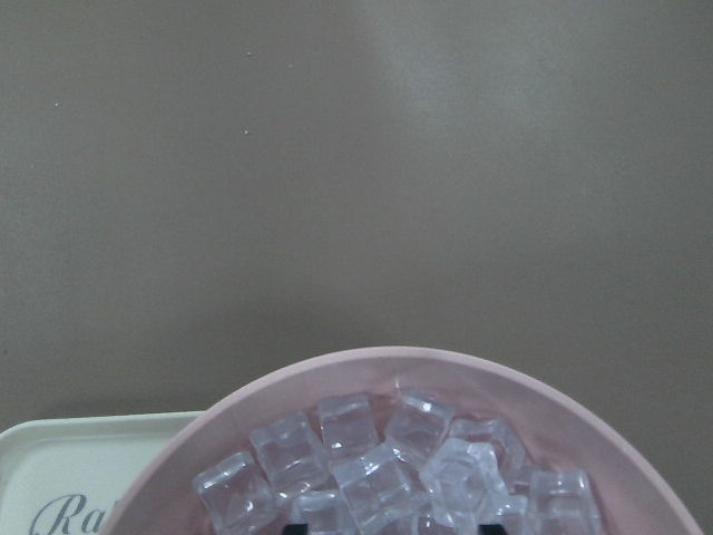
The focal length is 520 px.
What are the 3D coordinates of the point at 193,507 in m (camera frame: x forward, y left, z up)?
(0.175, 0.055, -0.080)

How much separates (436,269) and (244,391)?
147 millimetres

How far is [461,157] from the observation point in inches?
12.04

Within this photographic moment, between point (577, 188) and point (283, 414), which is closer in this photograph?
point (283, 414)

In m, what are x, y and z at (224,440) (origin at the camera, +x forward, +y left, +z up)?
(0.174, 0.044, -0.057)

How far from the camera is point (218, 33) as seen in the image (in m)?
0.340

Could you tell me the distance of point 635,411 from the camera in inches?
10.24

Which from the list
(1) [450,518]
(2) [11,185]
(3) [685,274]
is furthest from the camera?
(2) [11,185]

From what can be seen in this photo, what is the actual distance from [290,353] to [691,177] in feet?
0.814

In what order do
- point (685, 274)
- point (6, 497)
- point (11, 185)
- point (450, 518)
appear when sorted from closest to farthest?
point (450, 518), point (6, 497), point (685, 274), point (11, 185)

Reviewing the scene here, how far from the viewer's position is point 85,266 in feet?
0.966

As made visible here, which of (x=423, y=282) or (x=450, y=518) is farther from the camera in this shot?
(x=423, y=282)

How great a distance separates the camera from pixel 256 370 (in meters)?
0.273

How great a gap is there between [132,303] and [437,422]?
190mm

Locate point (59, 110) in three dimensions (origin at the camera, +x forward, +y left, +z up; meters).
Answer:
(0.327, 0.188, 0.101)

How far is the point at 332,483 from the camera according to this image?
17.4 centimetres

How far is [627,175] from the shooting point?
0.979 feet

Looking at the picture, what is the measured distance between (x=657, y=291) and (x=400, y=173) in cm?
15.4

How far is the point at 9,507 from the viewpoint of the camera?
0.832 ft

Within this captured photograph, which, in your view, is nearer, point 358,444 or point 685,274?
point 358,444

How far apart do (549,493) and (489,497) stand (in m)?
0.021

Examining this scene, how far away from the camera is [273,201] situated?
0.992 ft

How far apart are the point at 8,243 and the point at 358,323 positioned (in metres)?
0.210
